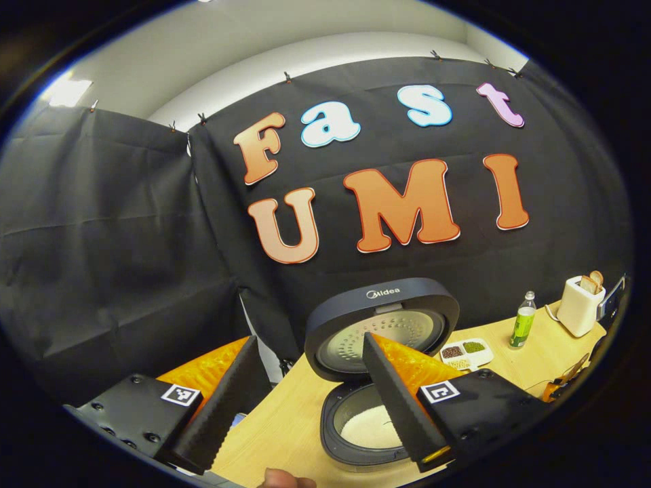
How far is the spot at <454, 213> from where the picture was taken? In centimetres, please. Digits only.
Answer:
61.4
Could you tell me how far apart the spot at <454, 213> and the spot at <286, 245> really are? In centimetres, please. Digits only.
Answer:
65.4
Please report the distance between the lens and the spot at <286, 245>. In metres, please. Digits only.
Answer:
0.885
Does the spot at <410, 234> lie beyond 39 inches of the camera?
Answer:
no
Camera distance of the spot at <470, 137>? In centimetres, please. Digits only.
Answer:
53.1
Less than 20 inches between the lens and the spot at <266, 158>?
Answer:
no
